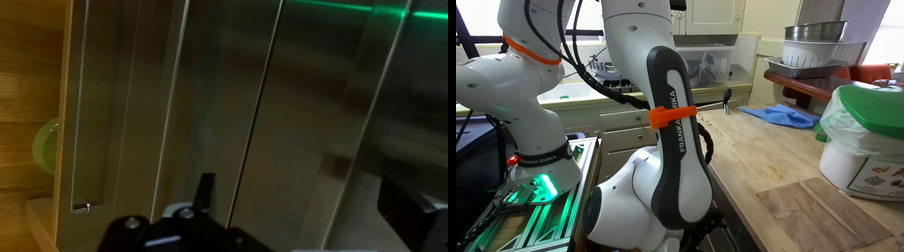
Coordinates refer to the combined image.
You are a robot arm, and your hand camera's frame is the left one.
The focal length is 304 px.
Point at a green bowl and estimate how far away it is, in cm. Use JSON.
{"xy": [45, 146], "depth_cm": 77.5}
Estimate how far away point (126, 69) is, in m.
0.414
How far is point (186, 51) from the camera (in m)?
0.308
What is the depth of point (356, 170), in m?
0.202
